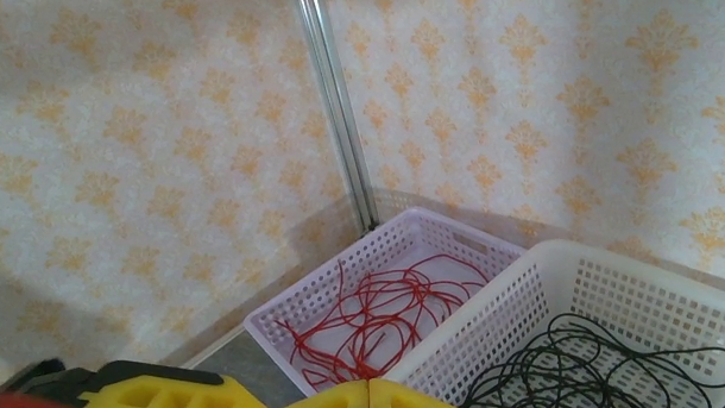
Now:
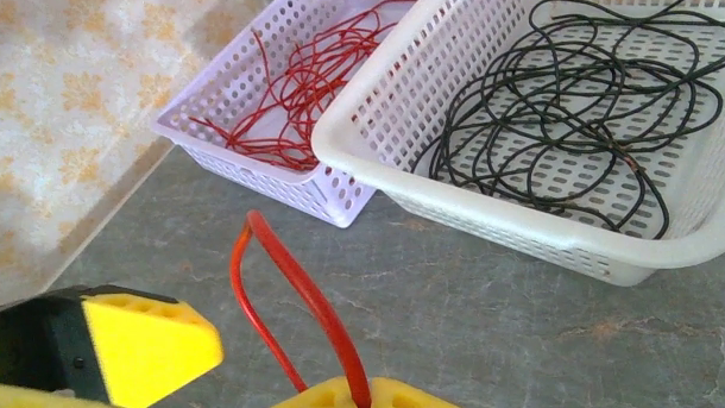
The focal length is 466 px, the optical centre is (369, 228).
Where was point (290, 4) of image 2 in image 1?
[372, 243]
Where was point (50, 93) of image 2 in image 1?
[177, 265]
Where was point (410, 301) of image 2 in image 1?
out of view
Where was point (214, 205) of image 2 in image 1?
[271, 395]
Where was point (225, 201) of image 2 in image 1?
[280, 394]
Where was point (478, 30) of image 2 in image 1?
[508, 325]
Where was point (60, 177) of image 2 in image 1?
[158, 326]
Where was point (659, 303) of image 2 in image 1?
out of view
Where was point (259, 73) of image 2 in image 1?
[335, 290]
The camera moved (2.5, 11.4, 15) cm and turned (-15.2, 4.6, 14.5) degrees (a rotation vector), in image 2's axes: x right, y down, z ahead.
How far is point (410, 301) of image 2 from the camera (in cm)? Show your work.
Match in image 1: out of view, so can't triangulate
Estimated depth ≈ 35.4 cm
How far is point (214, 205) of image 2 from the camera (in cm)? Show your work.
Match in image 1: (271, 395)
Lens distortion: small
Corrected for the turn = (271, 395) rotated by (15.2, -4.6, -14.5) degrees = (267, 290)
Parallax in y = 290 - 205 = 85 px
Pixels from centre = 290 - 228 = 62 px
Depth = (focal length * move down - pixels from centre * move ahead) / parallax = (466 * 11.4 - 62 * 15) / 85 = (5312.4 - 930) / 85 = 4382.4 / 85 = 51.6 cm
